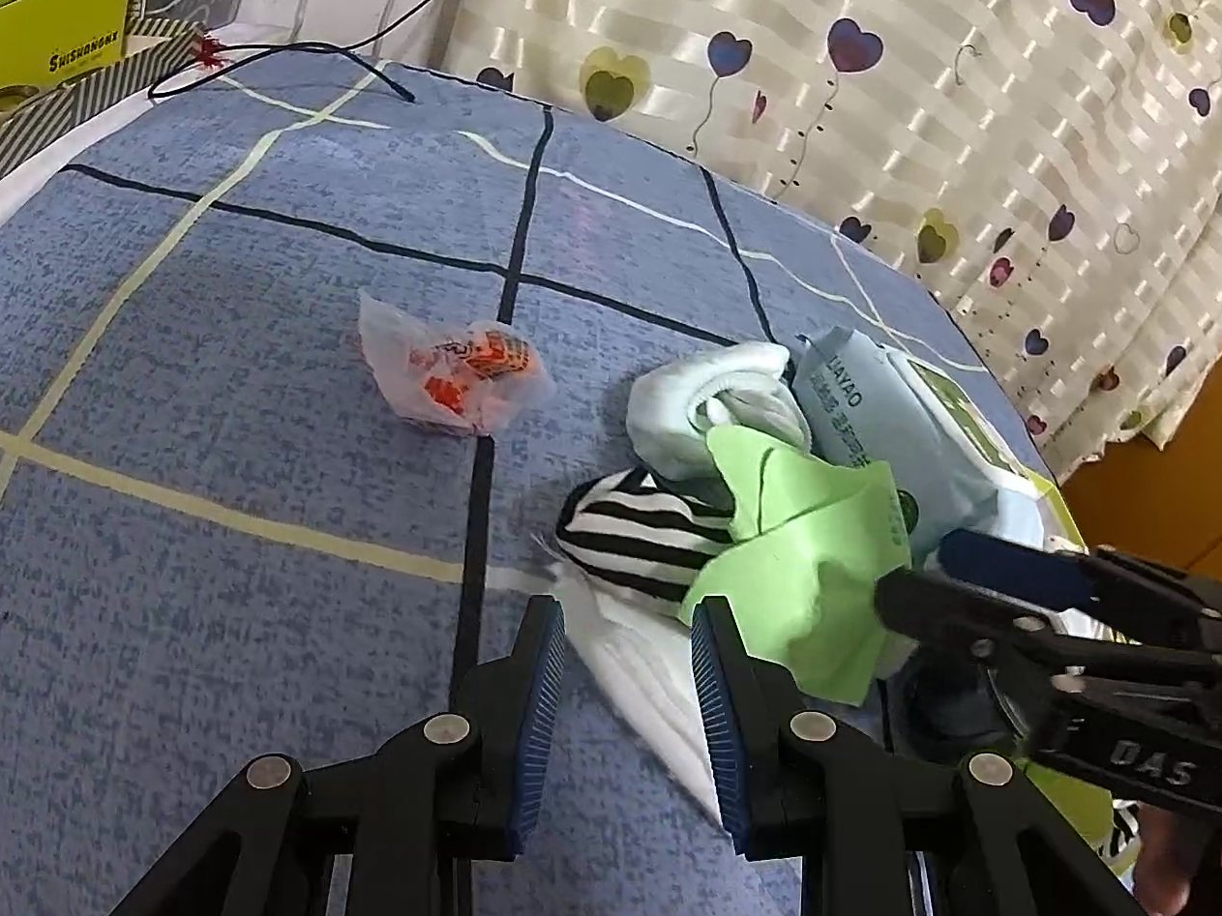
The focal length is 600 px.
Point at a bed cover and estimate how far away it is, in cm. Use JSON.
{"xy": [155, 546], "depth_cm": 12.9}
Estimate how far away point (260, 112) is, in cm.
28.4
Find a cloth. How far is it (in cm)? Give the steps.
Location: (699, 393)
Opposite edges: (628, 433), (790, 392)
Span in pixels = √((790 - 628)² + (433 - 392)²) = 167 px
Real span ≈ 6.5 cm
Distance = focal length × real span / span in pixels = 600 × 6.5 / 167 = 23.4 cm
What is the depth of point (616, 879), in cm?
13.1
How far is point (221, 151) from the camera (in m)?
0.243
